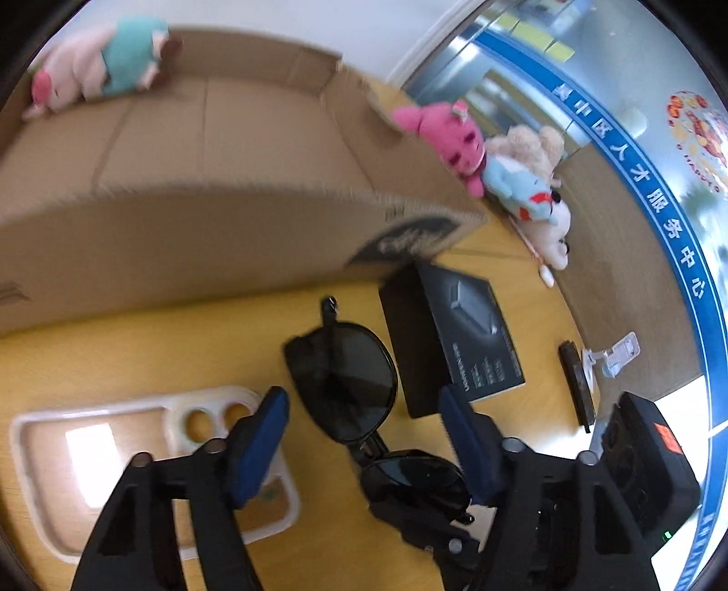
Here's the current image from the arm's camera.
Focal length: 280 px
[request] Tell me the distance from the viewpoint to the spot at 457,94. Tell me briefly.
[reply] The range from the camera to the spot at 457,94 is 683 mm.
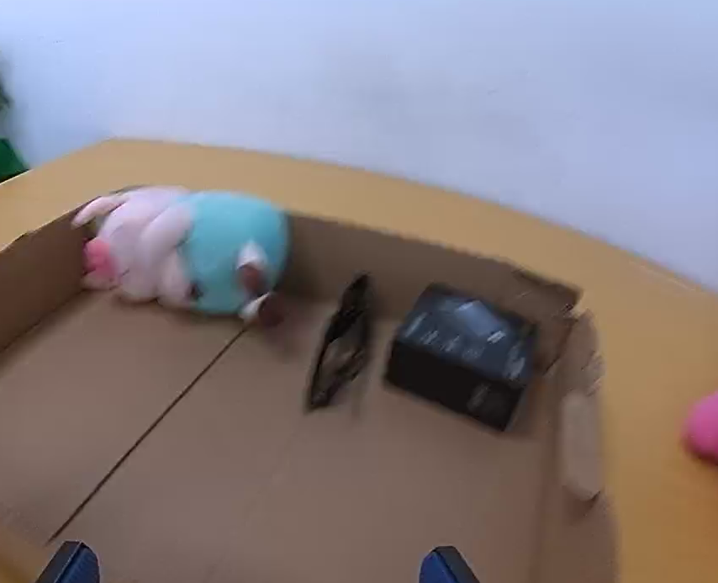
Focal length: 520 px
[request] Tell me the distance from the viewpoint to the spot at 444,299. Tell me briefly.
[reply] The range from the camera to the spot at 444,299 is 398 mm.
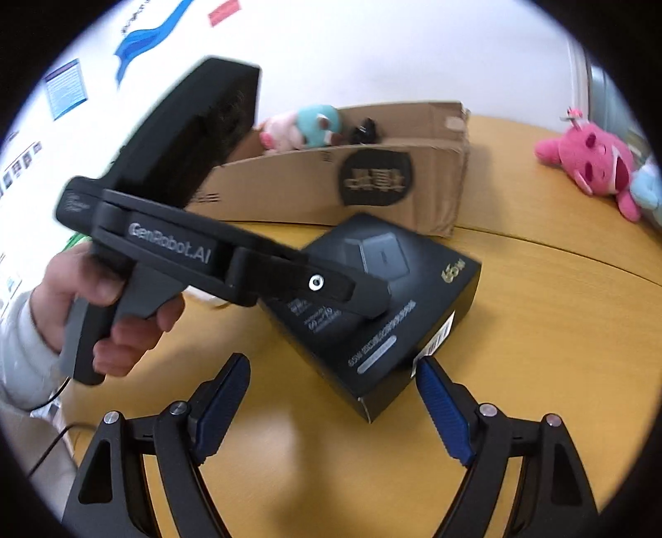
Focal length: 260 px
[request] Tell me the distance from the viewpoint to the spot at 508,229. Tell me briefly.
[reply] The range from the camera to the spot at 508,229 is 190 mm.
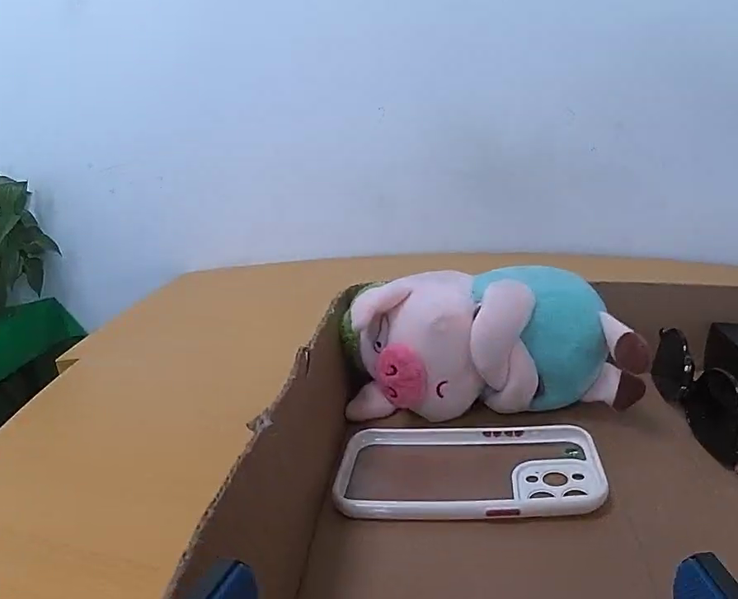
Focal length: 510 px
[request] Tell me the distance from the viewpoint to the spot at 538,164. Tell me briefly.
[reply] The range from the camera to the spot at 538,164 is 771 mm.
